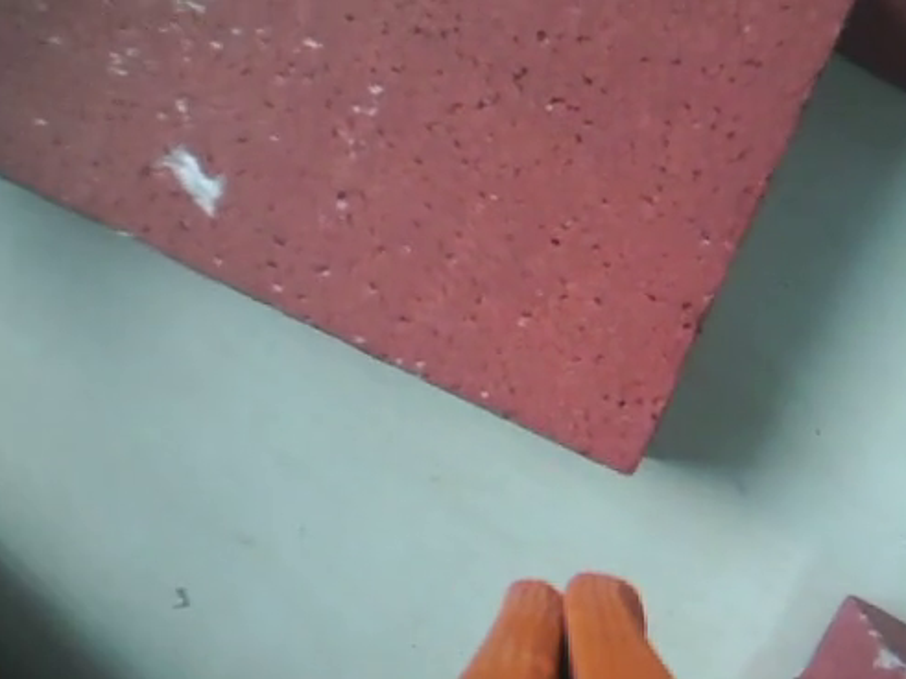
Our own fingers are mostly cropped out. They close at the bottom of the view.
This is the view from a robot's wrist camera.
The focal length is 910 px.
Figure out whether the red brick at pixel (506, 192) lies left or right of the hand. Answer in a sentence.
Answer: Horizontally, the red brick at pixel (506, 192) is offset from the gripper to the left.
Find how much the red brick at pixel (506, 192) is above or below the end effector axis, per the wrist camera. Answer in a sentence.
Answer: In the wrist view, the vertical jog that puts the tool tip in line with the red brick at pixel (506, 192) is 4.5 cm up.
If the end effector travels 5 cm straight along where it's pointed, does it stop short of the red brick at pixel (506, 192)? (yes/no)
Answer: Yes.
